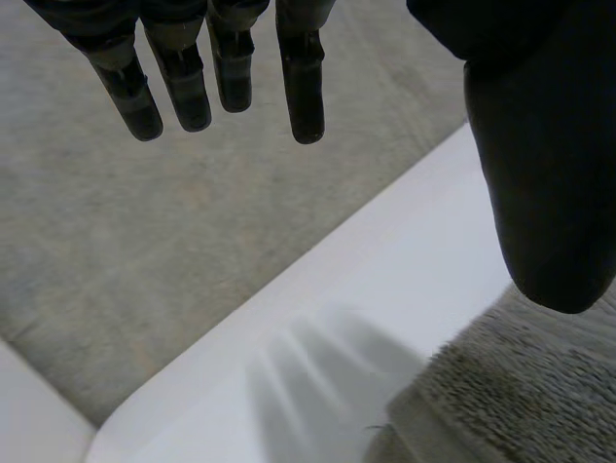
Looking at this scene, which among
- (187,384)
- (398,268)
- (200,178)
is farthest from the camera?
(200,178)

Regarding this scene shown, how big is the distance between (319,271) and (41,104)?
0.357m

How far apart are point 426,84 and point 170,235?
1.355ft

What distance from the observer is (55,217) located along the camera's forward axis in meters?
0.428

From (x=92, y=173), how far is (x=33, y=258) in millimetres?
115

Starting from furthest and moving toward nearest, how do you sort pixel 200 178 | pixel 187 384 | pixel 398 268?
pixel 200 178
pixel 187 384
pixel 398 268

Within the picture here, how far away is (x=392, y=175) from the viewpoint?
0.545 meters

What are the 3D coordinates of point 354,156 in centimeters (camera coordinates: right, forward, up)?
(6.4, 52.9, 10.3)

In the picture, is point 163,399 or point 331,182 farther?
point 331,182

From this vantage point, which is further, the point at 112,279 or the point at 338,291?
the point at 112,279

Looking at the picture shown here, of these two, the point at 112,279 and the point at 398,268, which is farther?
the point at 112,279

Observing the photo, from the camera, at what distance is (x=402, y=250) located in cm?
35.3

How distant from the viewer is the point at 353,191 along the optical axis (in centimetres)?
53.1

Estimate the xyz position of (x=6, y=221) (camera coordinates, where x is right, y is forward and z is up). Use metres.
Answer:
(-0.330, 0.414, 0.011)

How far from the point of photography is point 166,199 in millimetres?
461

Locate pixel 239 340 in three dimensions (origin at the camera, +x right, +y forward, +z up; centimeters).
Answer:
(-7.2, 40.2, -11.5)

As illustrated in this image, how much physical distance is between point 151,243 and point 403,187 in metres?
0.323

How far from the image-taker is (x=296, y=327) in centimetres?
34.7

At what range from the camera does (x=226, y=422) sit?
287mm

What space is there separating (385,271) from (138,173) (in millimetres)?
309

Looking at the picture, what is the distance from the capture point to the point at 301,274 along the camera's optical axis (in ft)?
1.503

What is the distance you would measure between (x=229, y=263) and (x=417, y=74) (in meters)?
0.376

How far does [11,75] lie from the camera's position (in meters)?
0.408
